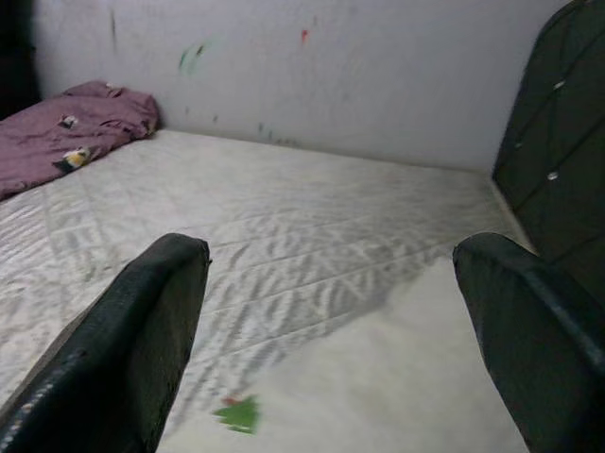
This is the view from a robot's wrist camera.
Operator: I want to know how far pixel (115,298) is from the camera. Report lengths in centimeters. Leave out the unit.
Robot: 6.5
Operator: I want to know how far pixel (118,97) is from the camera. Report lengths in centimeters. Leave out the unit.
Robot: 140.7
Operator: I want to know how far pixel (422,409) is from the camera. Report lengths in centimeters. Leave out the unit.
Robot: 32.7
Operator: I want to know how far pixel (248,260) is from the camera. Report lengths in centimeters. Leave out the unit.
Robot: 76.5
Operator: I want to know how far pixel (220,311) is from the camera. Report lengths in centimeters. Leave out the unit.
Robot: 63.6
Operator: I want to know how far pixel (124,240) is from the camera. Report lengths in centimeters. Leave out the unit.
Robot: 80.1
